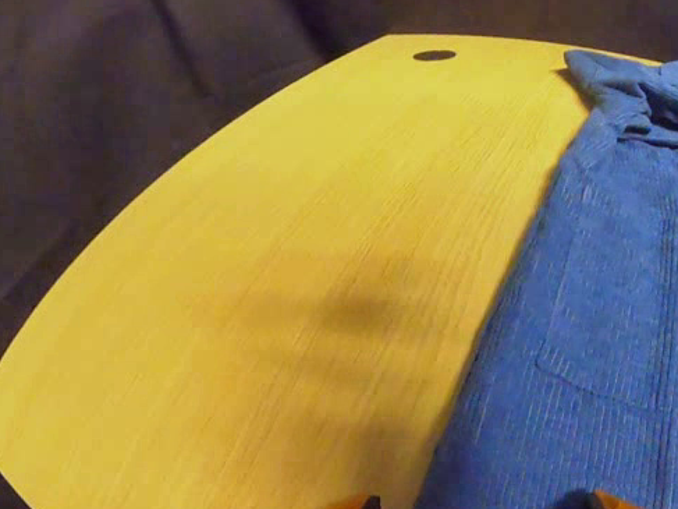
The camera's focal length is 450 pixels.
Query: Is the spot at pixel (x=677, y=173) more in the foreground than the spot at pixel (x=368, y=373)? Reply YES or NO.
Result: NO.
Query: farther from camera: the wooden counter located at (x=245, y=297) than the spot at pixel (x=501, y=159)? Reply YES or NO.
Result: NO.
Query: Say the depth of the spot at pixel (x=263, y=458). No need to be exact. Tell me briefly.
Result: From the lens, the spot at pixel (x=263, y=458) is about 16 cm away.
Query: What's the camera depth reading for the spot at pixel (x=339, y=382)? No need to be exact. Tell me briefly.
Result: Seen from the camera, the spot at pixel (x=339, y=382) lies at a depth of 18 cm.
